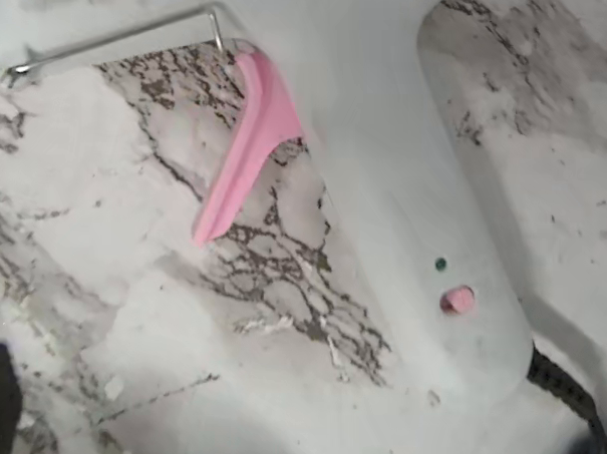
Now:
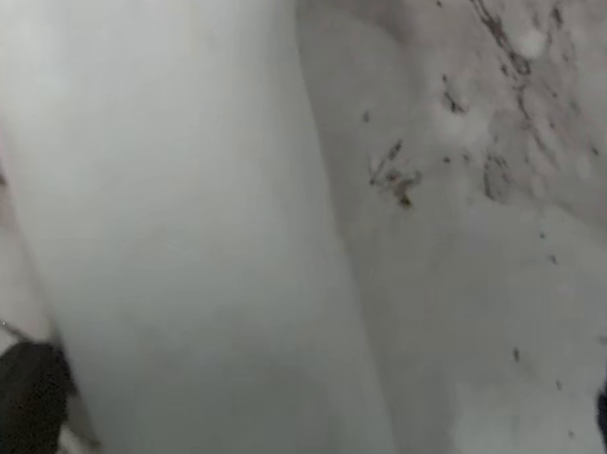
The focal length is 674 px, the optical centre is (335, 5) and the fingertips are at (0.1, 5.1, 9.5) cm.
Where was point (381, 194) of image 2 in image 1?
[464, 140]
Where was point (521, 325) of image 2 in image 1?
[552, 202]
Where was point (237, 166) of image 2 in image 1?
[409, 115]
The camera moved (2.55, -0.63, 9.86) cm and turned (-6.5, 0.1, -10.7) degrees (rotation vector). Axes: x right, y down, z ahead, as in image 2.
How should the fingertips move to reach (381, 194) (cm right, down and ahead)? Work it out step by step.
In image 1: (464, 140)
Lens distortion: small
Without the rotation = (464, 140) rotated by (6.5, -0.1, 10.7) degrees = (441, 83)
Disparity in y = 83 − 194 = -111 px
Pixels from centre = 83 − 5 = 78 px
Depth = (focal length × move down − pixels from centre × move ahead) ÷ disparity = (674 × (-0.63) − 78 × 9.86) ÷ (-111) = (-424.62 − 769.08) ÷ (-111) = -1193.7 ÷ (-111) = 10.8 cm
Right of the camera ≈ 0.7 cm
Down from the camera ≈ 2.8 cm
From the fingertips = (right, down, depth) − fingertips = (0.7, 2.8, 10.8) − (0.1, 5.1, 9.5) = (0.6, -2.3, 1.3) cm
Between the fingers? no
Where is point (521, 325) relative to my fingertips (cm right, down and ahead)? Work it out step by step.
In image 1: (552, 202)
Lens distortion: small
Without the rotation = (552, 202) rotated by (6.5, -0.1, 10.7) degrees = (512, 157)
Disparity in y = 157 − 325 = -168 px
Pixels from centre = 157 − 5 = 152 px
Depth = (focal length × move down − pixels from centre × move ahead) ÷ disparity = (674 × (-0.63) − 152 × 9.86) ÷ (-168) = (-424.62 − 1498.72) ÷ (-168) = -1923.34 ÷ (-168) = 11.4 cm
Right of the camera ≈ 3.2 cm
Down from the camera ≈ 5.1 cm
From the fingertips = (right, down, depth) − fingertips = (3.2, 5.1, 11.4) − (0.1, 5.1, 9.5) = (3.1, 0.0, 1.9) cm
Between the fingers? no
